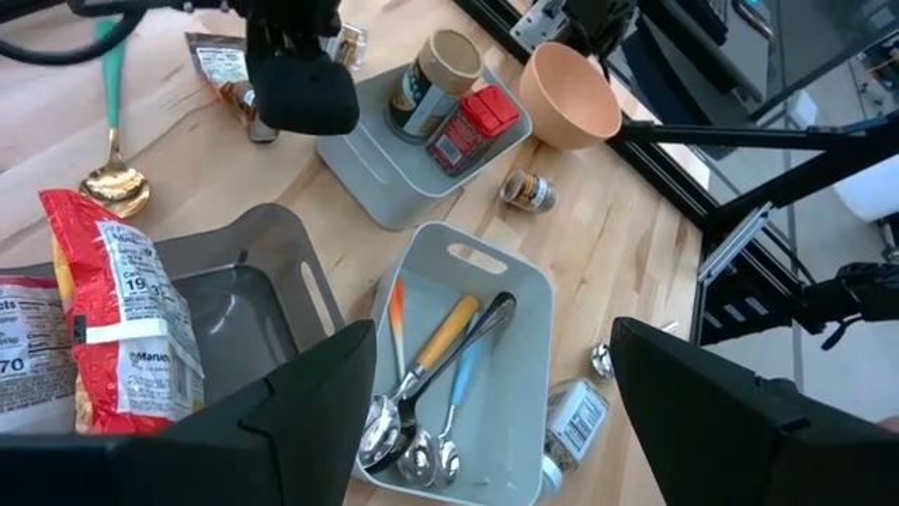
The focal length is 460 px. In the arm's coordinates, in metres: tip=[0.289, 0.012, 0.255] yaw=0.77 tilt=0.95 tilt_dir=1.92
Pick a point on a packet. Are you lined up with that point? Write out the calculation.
Packet: at (138, 384)
Where the gripper would land if lowered vertically: (281, 441)
Error right in the image ≈ -0.083 m
Error up in the image ≈ 0.008 m
Image right, in the arm's axes = (cos(yaw), sin(yaw)) = (cos(0.77), sin(0.77)) = (0.718, 0.696)
Image up, in the arm's axes = (-sin(yaw), cos(yaw)) = (-0.696, 0.718)
Move = error right × image right + error up × image up = -0.083 × (0.718, 0.696) + 0.008 × (-0.696, 0.718) = (-0.065, -0.052) m
New position = tip + move = (0.289, 0.012) + (-0.065, -0.052) = (0.224, -0.040) m
Distance to move = √((-0.065)² + (-0.052)²) = 0.083 m
Lined up (within 0.02 m)? 0.083 ≥ 0.02, so no
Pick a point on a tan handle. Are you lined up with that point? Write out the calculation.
Tan handle: at (454, 323)
Where the gripper would land if lowered vertically: (281, 441)
Error right in the image ≈ 0.131 m
Error up in the image ≈ 0.105 m
Image right, in the arm's axes = (cos(yaw), sin(yaw)) = (cos(0.77), sin(0.77)) = (0.718, 0.696)
Image up, in the arm's axes = (-sin(yaw), cos(yaw)) = (-0.696, 0.718)
Move = error right × image right + error up × image up = 0.131 × (0.718, 0.696) + 0.105 × (-0.696, 0.718) = (0.021, 0.167) m
New position = tip + move = (0.289, 0.012) + (0.021, 0.167) = (0.310, 0.179) m
Distance to move = √(0.021² + 0.167²) = 0.168 m
Lined up (within 0.02 m)? 0.168 ≥ 0.02, so no
